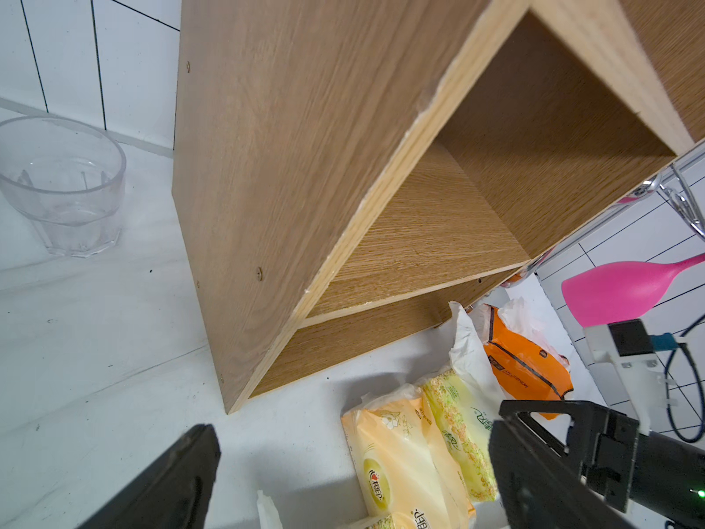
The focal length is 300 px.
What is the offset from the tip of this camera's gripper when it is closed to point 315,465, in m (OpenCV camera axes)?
(-0.032, 0.126, 0.182)

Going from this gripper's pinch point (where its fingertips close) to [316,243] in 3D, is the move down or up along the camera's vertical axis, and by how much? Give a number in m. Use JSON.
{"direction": "up", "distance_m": 0.059}

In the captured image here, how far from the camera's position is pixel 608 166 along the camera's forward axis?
28.8cm

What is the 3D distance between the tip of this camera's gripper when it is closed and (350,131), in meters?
0.091

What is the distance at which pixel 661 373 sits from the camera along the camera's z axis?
0.778 ft

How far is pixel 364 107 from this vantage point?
0.300 ft

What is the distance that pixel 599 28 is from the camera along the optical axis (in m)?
0.082

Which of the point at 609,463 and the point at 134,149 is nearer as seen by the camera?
the point at 609,463

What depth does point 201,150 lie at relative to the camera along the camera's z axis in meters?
0.234

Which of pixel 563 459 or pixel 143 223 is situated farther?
pixel 143 223

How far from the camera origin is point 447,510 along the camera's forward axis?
0.261 metres

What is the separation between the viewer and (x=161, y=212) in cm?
33.8

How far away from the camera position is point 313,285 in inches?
5.10

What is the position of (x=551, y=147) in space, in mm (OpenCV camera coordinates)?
(211, -118, 324)

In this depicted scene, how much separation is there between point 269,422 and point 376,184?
26.1 centimetres

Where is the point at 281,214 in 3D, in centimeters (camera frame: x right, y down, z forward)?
(-3.4, -2.2, 14.3)

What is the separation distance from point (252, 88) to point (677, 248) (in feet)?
2.738

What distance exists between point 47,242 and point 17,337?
0.250 ft

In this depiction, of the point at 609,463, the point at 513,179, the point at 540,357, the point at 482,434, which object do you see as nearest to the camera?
the point at 609,463

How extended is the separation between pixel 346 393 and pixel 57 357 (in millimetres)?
258

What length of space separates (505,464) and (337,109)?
0.114 meters

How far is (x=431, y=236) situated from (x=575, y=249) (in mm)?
664

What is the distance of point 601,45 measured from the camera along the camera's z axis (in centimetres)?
8.8

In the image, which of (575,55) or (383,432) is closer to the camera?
(575,55)

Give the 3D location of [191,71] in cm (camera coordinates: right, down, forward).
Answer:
(-12.8, -14.3, 23.1)

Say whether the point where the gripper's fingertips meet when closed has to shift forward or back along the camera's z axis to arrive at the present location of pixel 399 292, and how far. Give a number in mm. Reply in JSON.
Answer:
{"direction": "forward", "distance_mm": 113}

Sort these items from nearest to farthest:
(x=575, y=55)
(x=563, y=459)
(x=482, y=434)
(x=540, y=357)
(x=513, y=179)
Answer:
(x=575, y=55), (x=563, y=459), (x=482, y=434), (x=513, y=179), (x=540, y=357)
